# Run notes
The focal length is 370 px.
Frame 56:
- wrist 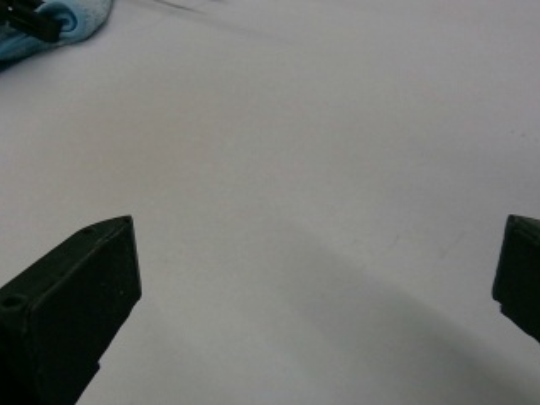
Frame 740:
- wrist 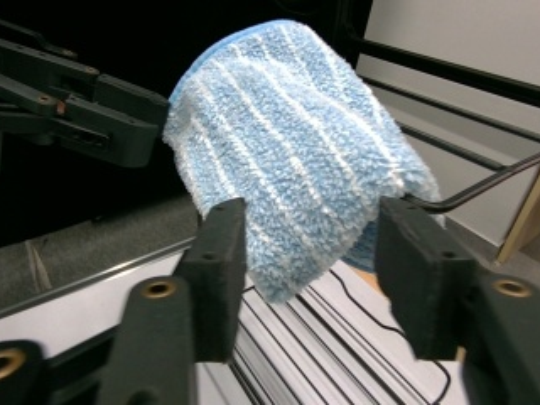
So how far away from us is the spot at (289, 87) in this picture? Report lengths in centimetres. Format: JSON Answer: {"estimate_cm": 17.3}
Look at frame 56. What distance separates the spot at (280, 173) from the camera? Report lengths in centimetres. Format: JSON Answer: {"estimate_cm": 19.3}
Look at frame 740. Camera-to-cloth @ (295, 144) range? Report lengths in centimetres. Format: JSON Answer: {"estimate_cm": 15.6}
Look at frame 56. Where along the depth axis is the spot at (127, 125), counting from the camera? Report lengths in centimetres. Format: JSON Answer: {"estimate_cm": 26.0}
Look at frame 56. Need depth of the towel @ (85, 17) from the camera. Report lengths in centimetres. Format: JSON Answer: {"estimate_cm": 36.9}
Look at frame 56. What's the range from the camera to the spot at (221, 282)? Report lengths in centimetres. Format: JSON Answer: {"estimate_cm": 16.3}
